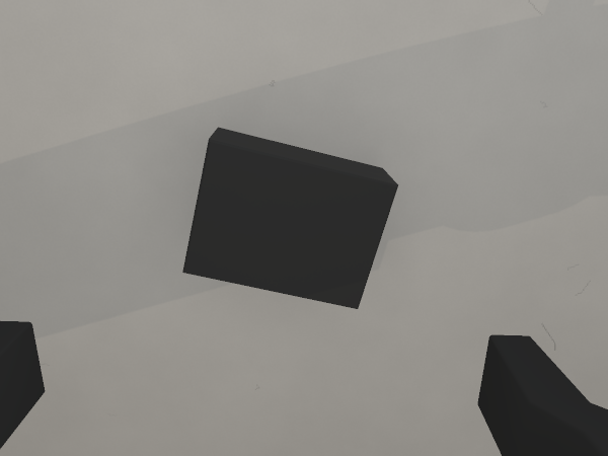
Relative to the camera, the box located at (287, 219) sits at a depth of 18.5 cm.
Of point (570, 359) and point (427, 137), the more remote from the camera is point (570, 359).
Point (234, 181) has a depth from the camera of 18.0 cm.
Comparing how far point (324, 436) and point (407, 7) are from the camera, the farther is point (324, 436).
